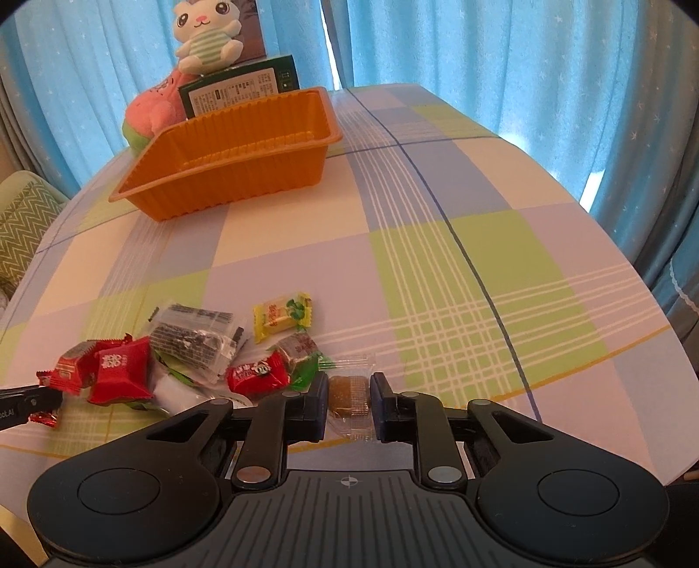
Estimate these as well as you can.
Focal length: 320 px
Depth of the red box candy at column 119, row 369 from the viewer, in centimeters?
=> 16.5 cm.
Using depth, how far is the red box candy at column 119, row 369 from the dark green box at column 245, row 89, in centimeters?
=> 48.5 cm.
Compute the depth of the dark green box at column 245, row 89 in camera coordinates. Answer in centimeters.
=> 44.2 cm.
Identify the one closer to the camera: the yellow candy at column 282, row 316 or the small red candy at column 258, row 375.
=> The small red candy.
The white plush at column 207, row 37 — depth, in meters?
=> 0.378 m.
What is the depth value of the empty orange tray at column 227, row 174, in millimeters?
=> 303 mm.
